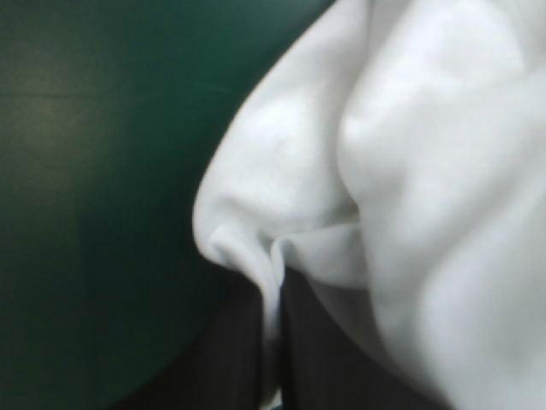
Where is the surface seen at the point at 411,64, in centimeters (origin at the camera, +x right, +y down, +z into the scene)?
(3.2, -3.3, 9.8)

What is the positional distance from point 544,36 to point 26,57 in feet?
0.385

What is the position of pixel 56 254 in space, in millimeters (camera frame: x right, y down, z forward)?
(-53, 12, 106)

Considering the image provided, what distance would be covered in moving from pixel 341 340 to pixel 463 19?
0.076 m

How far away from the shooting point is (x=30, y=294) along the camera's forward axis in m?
0.110

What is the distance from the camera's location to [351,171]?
0.348 ft

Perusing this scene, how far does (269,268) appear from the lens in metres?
0.105

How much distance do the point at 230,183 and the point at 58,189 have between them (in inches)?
1.56

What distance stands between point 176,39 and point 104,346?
0.084 meters

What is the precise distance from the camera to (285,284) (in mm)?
104

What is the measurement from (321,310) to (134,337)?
5.7cm

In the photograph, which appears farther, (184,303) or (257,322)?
(184,303)

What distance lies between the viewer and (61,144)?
95 millimetres

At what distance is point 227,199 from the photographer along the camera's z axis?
0.337 feet

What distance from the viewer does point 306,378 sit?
0.068 m

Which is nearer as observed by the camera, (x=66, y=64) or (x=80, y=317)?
(x=66, y=64)

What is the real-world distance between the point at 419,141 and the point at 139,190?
0.225 feet

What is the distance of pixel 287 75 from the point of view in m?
0.096

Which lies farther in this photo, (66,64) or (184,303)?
(184,303)

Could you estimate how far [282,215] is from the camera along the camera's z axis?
0.108 m

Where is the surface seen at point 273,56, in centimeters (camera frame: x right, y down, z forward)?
(0.0, -3.3, 9.3)
